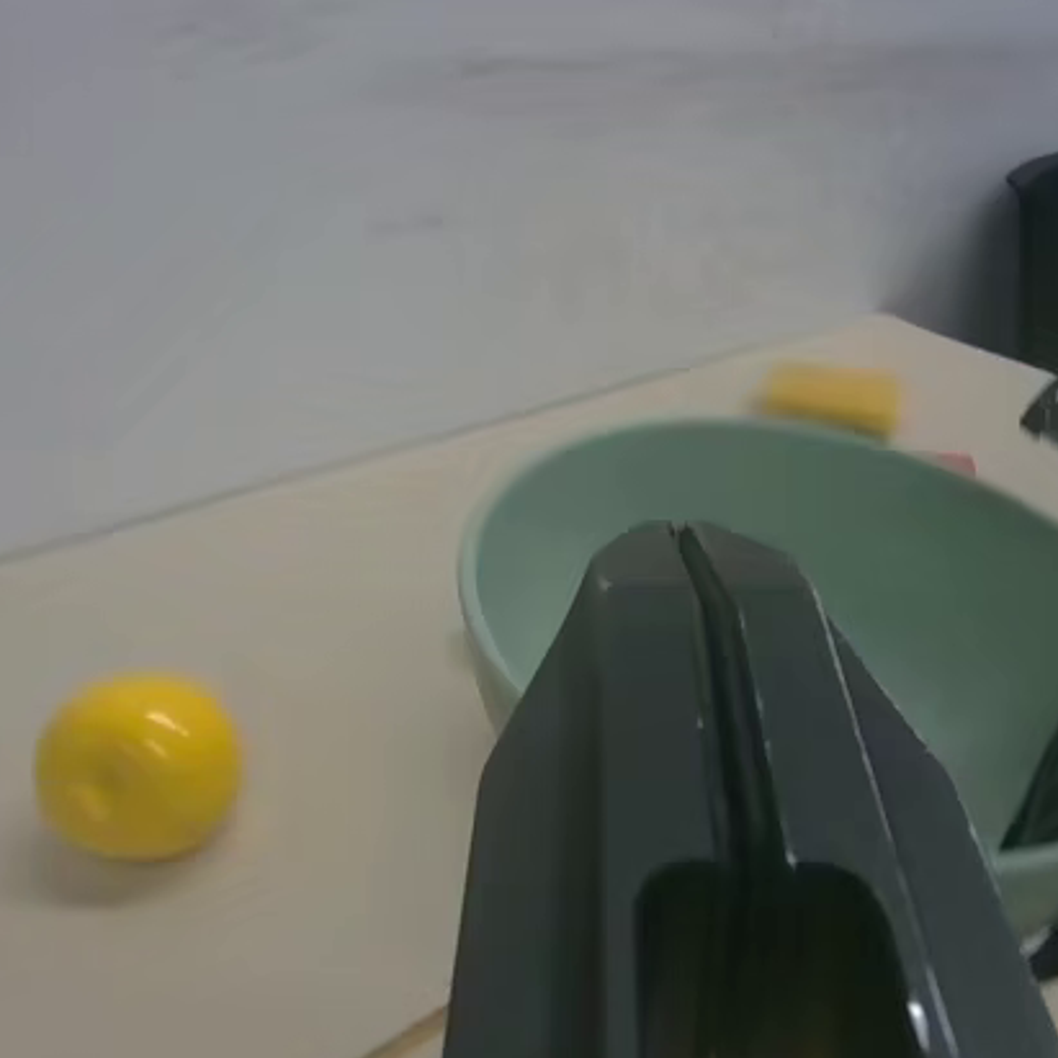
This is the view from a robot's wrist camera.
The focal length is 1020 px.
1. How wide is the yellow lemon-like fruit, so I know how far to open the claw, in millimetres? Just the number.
68
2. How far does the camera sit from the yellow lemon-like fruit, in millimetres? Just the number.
337
